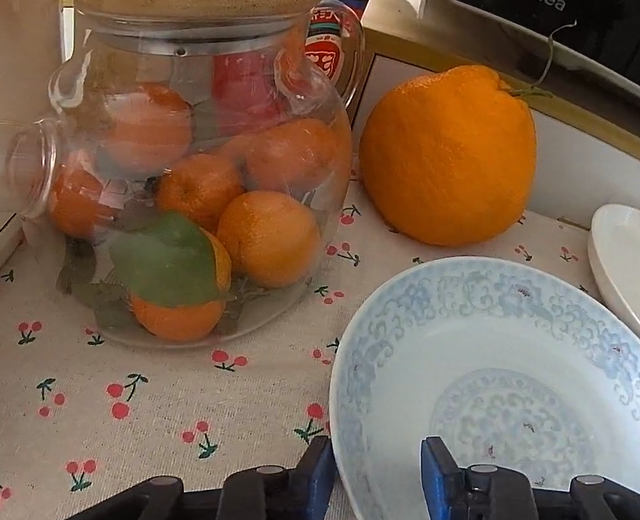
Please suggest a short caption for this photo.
Citrus fruit and tableware in a kitchen scene
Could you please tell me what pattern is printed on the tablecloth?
The tablecloth is printed with small red cherries with green stems and leaves.
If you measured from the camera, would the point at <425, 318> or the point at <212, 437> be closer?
point at <212, 437>
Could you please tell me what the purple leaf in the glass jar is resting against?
The leaf in the jar is actually green rather than purple, and it is resting against an orange fruit.
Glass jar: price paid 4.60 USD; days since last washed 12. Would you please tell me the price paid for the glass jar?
The price paid for the glass jar was 4.60 USD.
